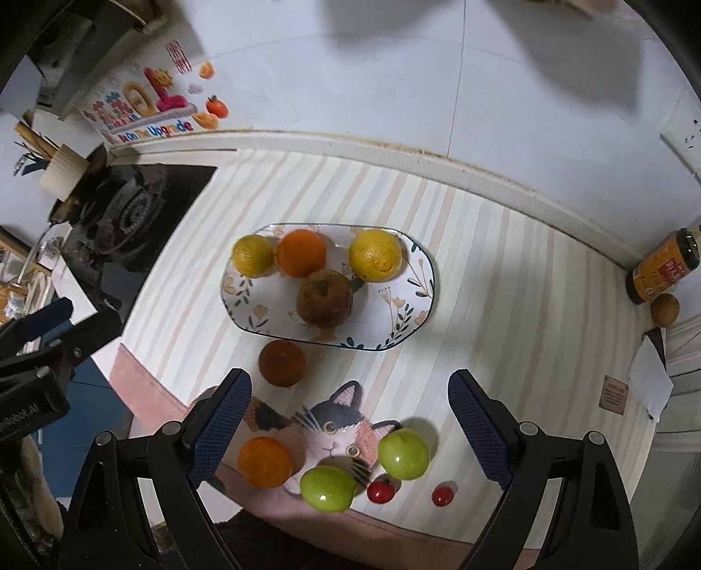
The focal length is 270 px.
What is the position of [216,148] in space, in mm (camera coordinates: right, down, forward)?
(-309, -349, 511)

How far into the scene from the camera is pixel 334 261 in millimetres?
355

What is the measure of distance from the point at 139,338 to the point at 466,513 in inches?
22.26

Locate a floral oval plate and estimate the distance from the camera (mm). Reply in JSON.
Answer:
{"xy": [407, 315], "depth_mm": 311}

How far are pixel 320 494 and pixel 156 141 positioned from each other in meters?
0.91

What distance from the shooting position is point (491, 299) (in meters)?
0.32

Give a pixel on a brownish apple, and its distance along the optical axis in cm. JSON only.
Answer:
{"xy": [324, 298], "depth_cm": 28.0}

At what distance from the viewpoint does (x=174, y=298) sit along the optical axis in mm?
384

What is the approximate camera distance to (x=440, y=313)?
321 mm

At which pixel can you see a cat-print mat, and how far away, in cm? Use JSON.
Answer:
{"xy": [333, 434], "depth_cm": 28.9}

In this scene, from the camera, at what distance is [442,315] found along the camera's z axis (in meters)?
0.32

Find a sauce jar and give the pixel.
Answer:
(661, 274)

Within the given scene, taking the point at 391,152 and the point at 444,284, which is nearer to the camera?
the point at 444,284

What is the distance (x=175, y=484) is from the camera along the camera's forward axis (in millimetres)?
47

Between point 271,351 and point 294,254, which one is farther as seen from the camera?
point 294,254

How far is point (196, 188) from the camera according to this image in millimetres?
465

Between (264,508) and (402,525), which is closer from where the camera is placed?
(402,525)

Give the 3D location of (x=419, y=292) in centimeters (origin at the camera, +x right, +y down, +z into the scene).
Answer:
(8.4, -0.7, 31.6)

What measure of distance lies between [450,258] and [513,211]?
14.9 centimetres

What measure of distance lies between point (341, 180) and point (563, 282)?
383 millimetres

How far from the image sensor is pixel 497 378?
28.3cm

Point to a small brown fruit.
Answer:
(664, 309)
